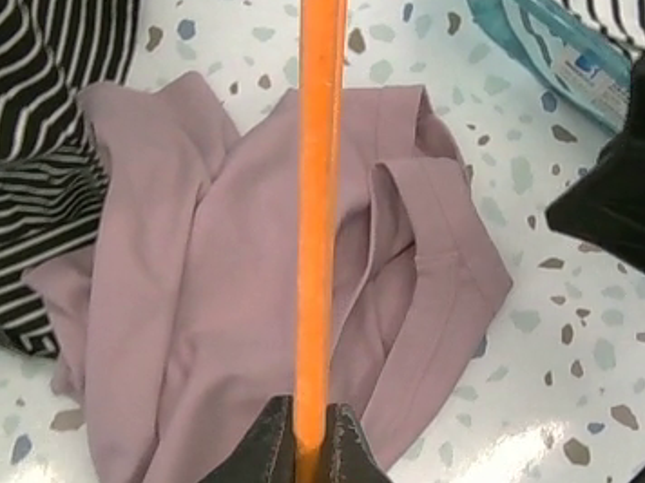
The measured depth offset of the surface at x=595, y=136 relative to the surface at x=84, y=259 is 12 centimetres.
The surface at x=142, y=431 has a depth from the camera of 35 centimetres.
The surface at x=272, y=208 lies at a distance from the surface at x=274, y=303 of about 5 centimetres.
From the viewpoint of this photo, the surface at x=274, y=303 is 38 centimetres away.
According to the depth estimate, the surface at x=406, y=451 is 41 centimetres from the camera.
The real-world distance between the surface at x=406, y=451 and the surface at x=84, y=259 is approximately 21 centimetres.
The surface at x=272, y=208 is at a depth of 40 centimetres.
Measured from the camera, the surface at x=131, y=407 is 35 centimetres away.
